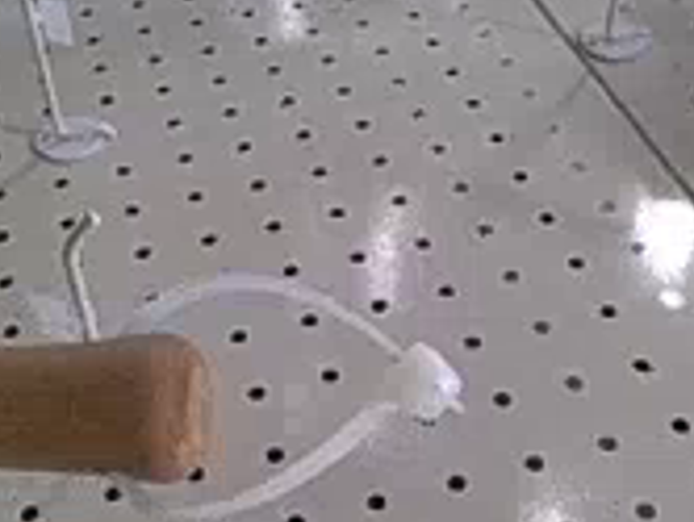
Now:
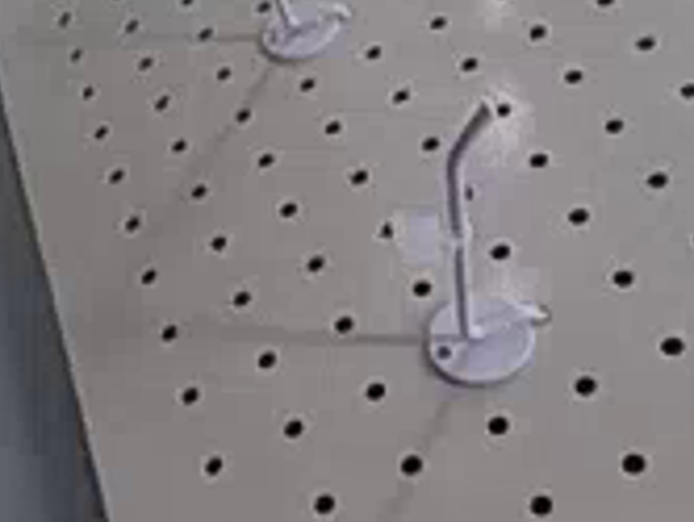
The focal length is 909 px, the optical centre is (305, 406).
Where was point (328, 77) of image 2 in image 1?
[79, 181]
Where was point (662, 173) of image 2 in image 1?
[314, 315]
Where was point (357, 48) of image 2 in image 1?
[112, 163]
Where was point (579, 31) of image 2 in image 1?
[290, 192]
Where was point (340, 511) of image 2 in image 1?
out of view
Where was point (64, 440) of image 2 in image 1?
out of view
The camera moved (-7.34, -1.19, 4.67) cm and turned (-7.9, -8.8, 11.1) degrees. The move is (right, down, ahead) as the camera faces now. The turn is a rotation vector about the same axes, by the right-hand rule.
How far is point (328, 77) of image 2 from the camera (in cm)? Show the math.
Match in image 1: (79, 181)
Lens distortion: small
Corrected for the turn = (79, 181) rotated by (7.9, 8.8, -11.1) degrees = (165, 88)
Parallax in x = 165 - 328 = -163 px
Pixels from centre = 165 - 305 = -140 px
Depth = (focal length * move right - pixels from centre * move ahead) / parallax = (909 * (-7.34) - (-140) * 4.67) / (-163) = (-6672.06 - (-653.8)) / (-163) = -6018.26 / (-163) = 36.9 cm
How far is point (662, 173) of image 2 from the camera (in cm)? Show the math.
Match in image 1: (314, 315)
Lens distortion: small
Corrected for the turn = (314, 315) rotated by (7.9, 8.8, -11.1) degrees = (425, 171)
Parallax in x = 425 - 662 = -237 px
Pixels from centre = 425 - 305 = 120 px
Depth = (focal length * move right - pixels from centre * move ahead) / parallax = (909 * (-7.34) - 120 * 4.67) / (-237) = (-6672.06 - 560.4) / (-237) = -7232.46 / (-237) = 30.5 cm
